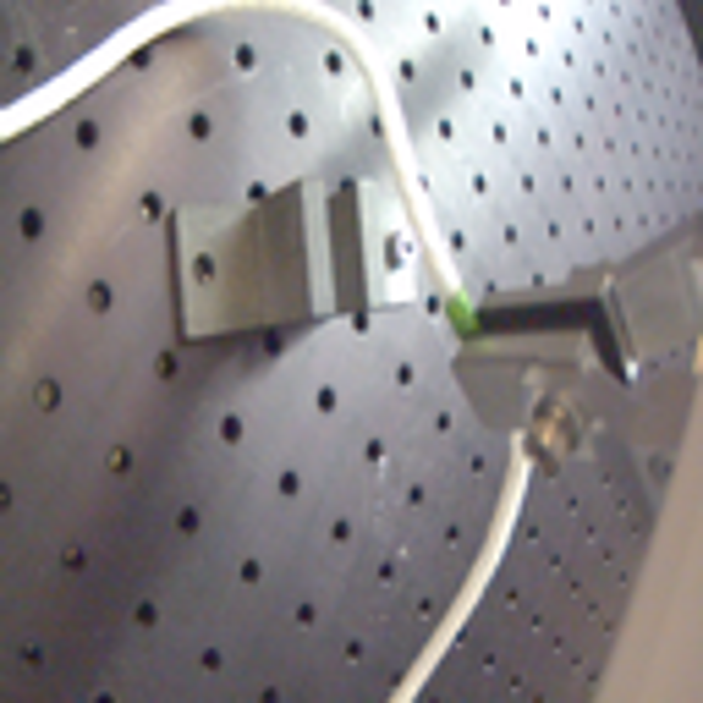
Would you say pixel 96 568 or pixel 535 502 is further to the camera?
pixel 535 502

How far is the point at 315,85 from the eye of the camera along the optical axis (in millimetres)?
186

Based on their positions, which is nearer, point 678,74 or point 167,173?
point 167,173

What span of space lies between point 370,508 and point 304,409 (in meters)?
0.04

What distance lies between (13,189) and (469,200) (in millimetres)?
168

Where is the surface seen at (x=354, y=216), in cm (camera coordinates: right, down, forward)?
(-0.1, -3.0, 16.6)

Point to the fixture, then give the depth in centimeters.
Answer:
(277, 260), 16.3 centimeters

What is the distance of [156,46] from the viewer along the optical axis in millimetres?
154

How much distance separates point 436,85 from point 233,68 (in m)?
0.09

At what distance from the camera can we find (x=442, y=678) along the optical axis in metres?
0.22

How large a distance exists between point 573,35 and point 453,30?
9.9 centimetres

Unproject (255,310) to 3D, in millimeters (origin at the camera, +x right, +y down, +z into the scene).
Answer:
(-30, -10, 170)

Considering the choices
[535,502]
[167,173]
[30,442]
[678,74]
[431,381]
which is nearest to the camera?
[30,442]

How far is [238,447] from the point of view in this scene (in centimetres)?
17.2

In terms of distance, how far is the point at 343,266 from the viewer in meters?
0.17

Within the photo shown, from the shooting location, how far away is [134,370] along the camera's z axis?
152 millimetres

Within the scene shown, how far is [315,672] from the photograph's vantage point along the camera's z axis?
7.37 inches

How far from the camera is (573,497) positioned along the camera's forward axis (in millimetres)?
277
